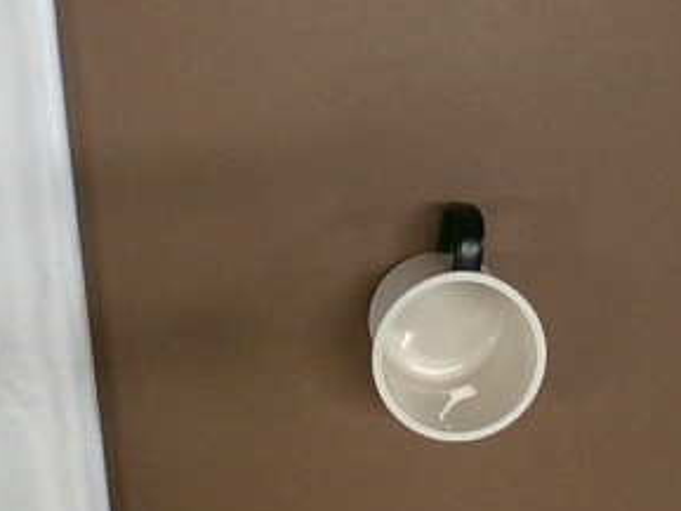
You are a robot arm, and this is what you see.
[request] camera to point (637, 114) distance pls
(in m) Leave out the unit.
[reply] 0.556
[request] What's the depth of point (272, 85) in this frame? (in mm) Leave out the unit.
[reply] 548
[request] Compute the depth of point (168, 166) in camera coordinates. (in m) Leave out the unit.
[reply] 0.557
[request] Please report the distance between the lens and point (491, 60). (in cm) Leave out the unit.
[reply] 54.8
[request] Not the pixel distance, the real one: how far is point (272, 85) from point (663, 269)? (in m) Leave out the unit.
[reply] 0.271
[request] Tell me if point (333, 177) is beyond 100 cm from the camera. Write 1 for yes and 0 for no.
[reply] 0
